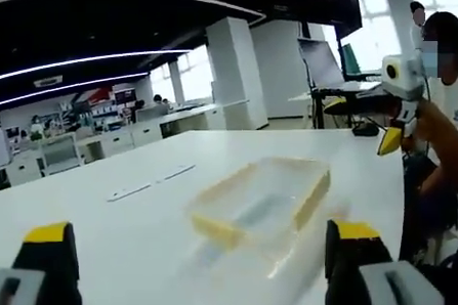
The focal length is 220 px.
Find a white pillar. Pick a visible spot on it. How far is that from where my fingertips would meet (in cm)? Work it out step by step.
Where the fingertips would meet: pixel (194, 209), depth ~ 12.4 cm
White pillar: pixel (238, 83), depth ~ 440.5 cm
Ahead = object depth - fingertip depth = 440.5 - 12.4 = 428.1 cm
Right of the fingertips ~ 82.0 cm
Down from the fingertips ~ -93.7 cm
Distance = sqrt(ahead**2 + right**2 + down**2) = sqrt(428.1**2 + 82.0**2 + (-93.7)**2) = 445.8 cm
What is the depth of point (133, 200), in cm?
48.9
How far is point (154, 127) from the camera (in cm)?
270.7
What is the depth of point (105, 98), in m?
5.815
